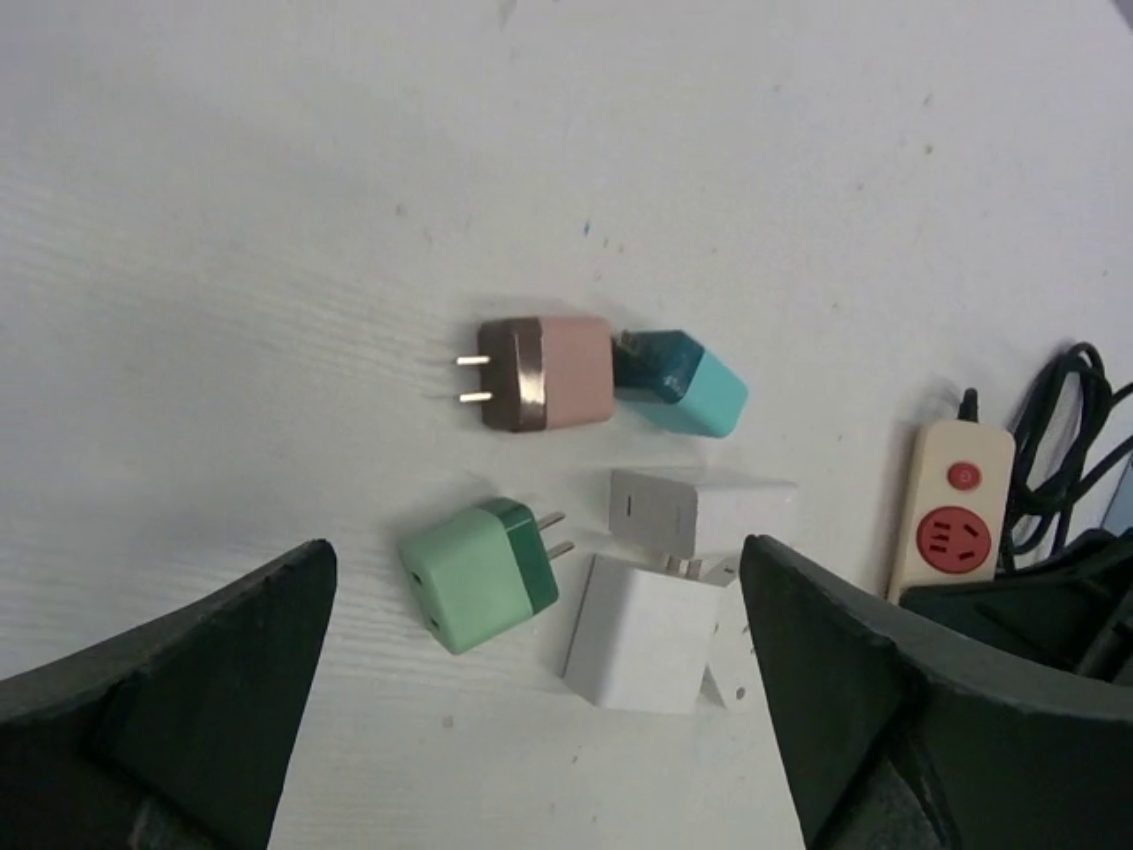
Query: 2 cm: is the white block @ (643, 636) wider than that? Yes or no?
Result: yes
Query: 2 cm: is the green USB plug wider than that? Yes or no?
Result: yes
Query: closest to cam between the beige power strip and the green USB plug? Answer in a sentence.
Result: Of the beige power strip and the green USB plug, the shallower in depth is the green USB plug.
